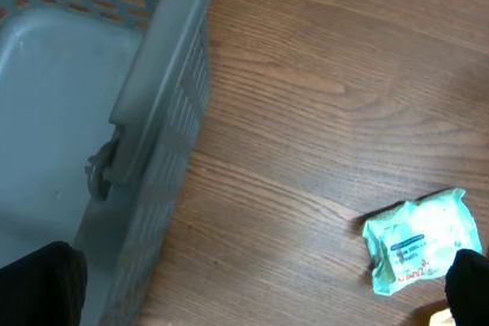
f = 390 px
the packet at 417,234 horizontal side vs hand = right
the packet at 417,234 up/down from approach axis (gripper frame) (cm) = 17.8 down
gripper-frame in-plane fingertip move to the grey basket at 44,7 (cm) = 22.8 left, 1.3 up
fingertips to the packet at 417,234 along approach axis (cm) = 21.5
